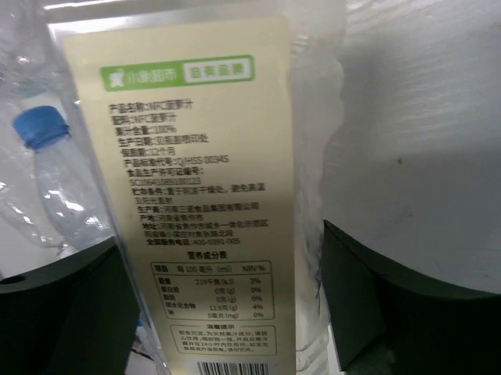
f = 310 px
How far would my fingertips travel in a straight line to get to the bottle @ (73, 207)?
~14.8 centimetres
